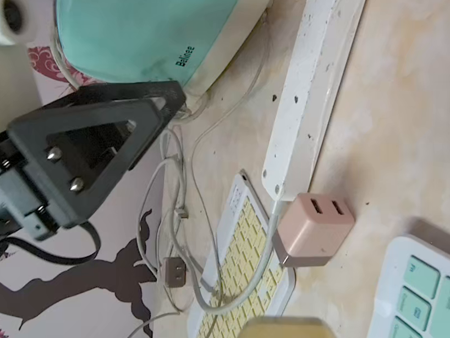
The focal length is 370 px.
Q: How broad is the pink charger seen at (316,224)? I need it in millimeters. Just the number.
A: 44
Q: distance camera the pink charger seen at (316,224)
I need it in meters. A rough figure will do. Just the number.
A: 0.24
